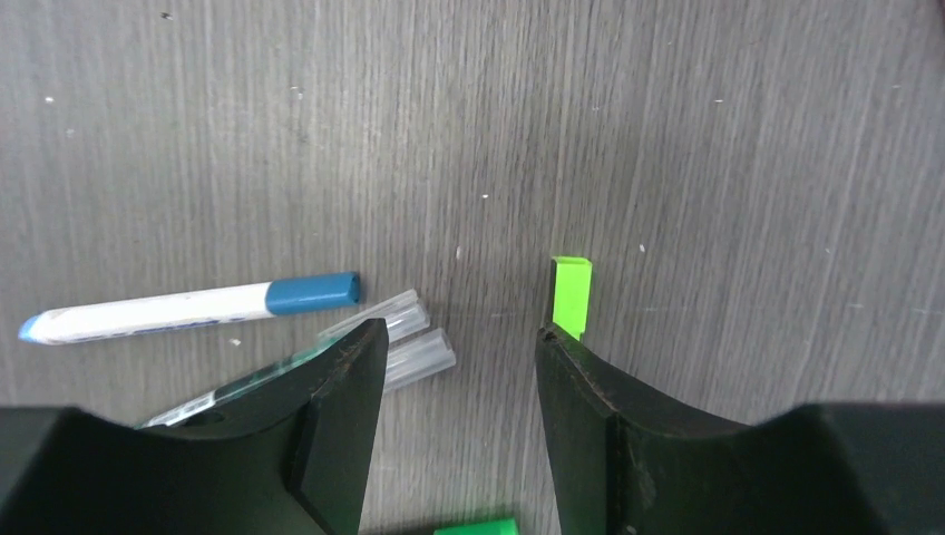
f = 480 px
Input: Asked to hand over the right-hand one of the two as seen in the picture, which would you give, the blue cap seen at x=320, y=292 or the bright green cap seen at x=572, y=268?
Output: the bright green cap
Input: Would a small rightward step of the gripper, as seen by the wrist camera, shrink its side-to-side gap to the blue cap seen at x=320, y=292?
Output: no
